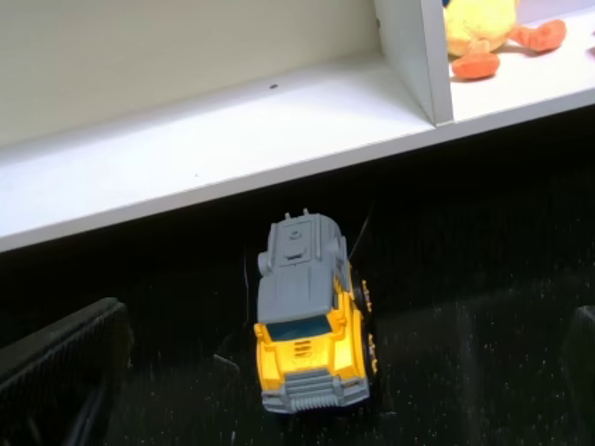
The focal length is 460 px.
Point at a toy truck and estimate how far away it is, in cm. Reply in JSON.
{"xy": [312, 335], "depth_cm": 23.1}
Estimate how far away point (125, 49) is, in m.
0.436
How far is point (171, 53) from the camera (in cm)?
44.1
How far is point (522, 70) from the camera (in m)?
0.335
